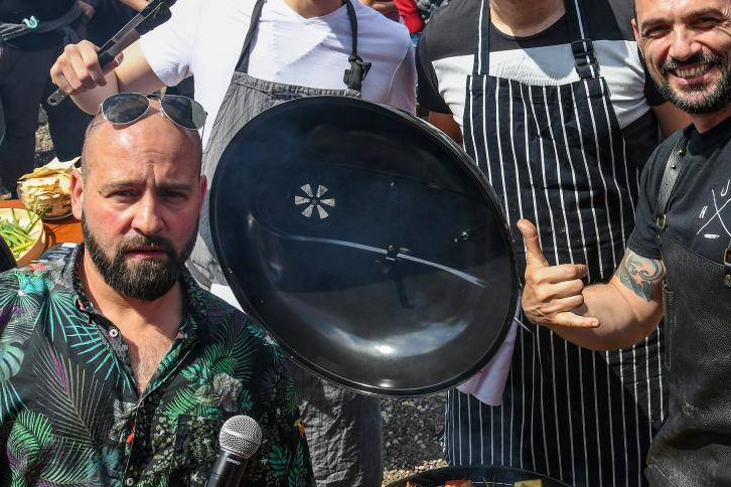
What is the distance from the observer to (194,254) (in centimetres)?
313

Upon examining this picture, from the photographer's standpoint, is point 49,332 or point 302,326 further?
point 302,326

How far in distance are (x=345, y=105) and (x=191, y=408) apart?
2.42 ft

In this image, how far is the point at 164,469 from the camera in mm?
2067

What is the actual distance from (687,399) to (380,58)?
1.40m

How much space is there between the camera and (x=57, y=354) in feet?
6.65

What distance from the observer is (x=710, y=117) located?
2203mm

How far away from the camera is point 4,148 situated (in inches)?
243

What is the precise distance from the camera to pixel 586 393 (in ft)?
9.65

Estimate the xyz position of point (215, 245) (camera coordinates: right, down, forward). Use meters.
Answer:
(-0.35, 0.00, 2.51)

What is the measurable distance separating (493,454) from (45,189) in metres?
2.59

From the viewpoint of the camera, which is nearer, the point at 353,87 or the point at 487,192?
the point at 487,192

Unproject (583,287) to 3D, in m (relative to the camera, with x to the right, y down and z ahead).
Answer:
(0.54, 0.11, 2.56)

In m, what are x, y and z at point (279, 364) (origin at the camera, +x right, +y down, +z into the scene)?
(-0.18, 0.25, 2.23)

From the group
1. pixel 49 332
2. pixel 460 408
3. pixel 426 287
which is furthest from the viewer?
pixel 460 408

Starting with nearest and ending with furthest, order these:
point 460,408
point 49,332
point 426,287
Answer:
1. point 49,332
2. point 426,287
3. point 460,408

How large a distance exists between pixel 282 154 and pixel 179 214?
45 cm

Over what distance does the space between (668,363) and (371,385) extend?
2.34 feet

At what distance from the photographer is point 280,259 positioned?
262 cm

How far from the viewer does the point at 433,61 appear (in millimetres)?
3006

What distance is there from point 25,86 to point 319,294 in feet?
13.3

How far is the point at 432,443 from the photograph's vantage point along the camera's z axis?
4809 mm

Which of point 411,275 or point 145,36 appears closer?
point 411,275
